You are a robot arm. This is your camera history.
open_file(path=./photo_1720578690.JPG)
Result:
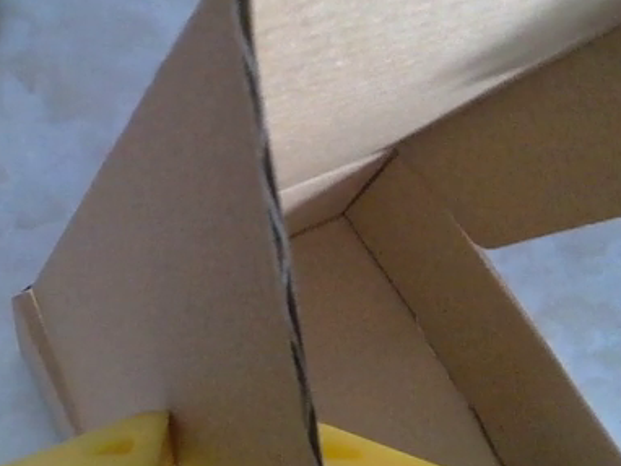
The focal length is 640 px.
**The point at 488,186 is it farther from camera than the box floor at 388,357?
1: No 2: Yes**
1

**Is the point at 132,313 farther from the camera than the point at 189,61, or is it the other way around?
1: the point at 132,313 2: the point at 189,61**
1

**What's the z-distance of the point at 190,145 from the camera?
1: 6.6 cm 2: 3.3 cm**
1

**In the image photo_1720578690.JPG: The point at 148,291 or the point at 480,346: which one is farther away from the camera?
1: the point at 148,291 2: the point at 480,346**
2

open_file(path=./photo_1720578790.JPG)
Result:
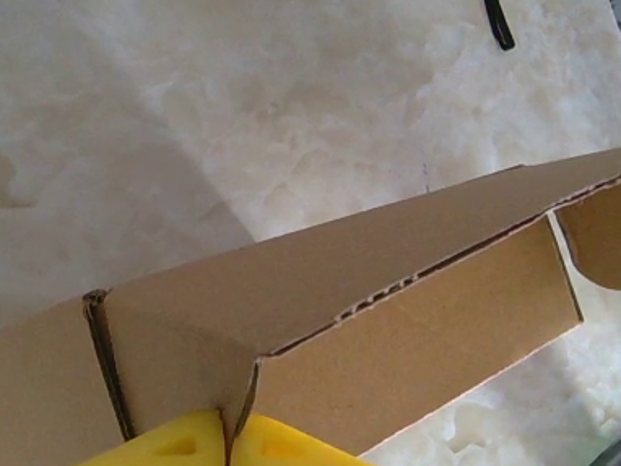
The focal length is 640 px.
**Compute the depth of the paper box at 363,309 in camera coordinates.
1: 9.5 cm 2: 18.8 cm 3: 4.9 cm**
1

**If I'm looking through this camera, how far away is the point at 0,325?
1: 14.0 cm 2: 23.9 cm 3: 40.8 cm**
2

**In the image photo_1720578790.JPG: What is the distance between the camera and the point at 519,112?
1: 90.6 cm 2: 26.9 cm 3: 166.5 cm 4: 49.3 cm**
4

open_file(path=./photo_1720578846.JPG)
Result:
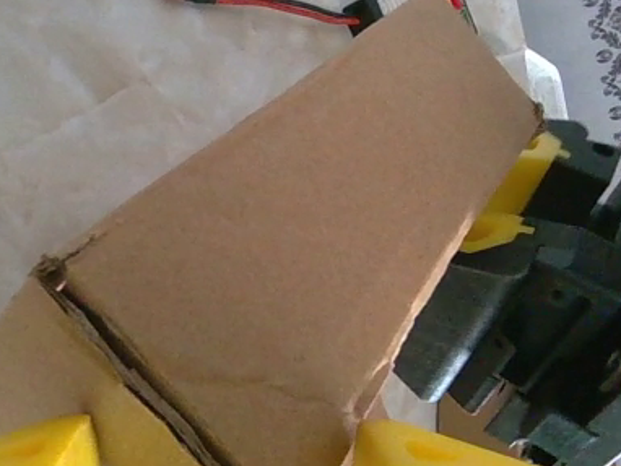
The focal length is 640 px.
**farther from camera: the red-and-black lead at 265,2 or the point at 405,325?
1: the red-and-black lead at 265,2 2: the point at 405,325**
1

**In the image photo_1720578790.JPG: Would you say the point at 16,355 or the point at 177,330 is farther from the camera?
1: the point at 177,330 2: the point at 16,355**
2

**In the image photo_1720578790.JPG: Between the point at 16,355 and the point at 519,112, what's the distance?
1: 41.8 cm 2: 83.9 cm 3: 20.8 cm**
1

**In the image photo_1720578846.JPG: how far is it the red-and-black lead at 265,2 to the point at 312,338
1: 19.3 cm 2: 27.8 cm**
2

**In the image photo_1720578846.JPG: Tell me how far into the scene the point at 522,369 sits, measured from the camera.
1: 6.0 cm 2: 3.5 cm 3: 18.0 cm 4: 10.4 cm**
3

